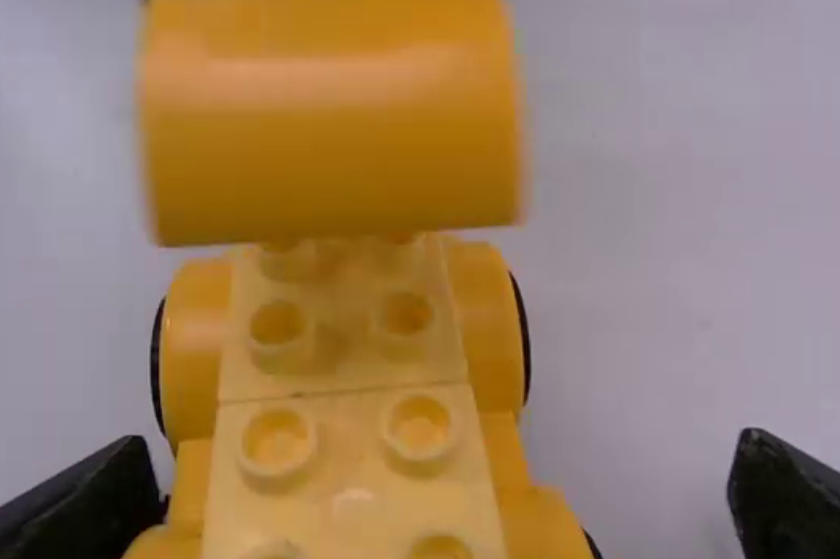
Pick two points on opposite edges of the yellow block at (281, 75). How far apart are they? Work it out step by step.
Physical span ≈ 3.0 cm
Endpoints: (139, 83), (515, 63)
Span in the image = √((515 - 139)² + (83 - 63)²) = 377 px
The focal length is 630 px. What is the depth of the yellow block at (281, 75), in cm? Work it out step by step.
Depth = focal length × physical span / span in the image = 630 × 3.0 / 377 = 5.0 cm
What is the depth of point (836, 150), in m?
0.19
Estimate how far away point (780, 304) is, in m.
0.14
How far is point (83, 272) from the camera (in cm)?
14.1
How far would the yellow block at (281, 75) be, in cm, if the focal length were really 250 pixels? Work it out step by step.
Depth = focal length × physical span / span in the image = 250 × 3.0 / 377 = 2.0 cm
